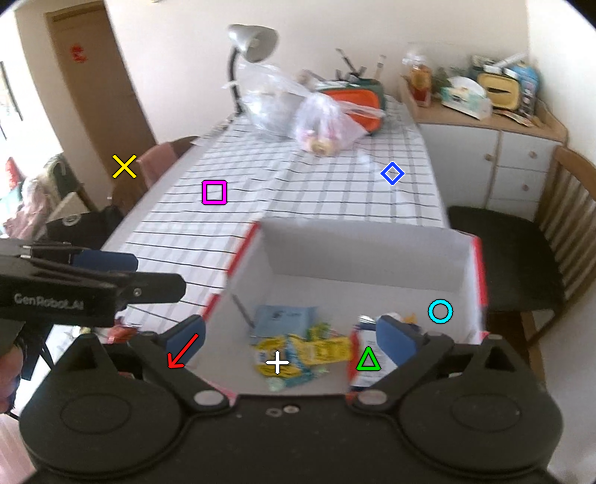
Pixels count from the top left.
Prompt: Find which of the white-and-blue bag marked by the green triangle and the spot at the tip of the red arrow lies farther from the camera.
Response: The white-and-blue bag marked by the green triangle

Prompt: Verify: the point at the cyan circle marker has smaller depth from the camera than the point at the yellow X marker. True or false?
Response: True

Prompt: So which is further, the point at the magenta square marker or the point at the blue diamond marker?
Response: The point at the magenta square marker

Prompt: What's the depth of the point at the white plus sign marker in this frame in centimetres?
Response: 31.2 centimeters

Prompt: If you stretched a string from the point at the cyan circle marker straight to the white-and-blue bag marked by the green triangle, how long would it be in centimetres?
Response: 14.9 centimeters

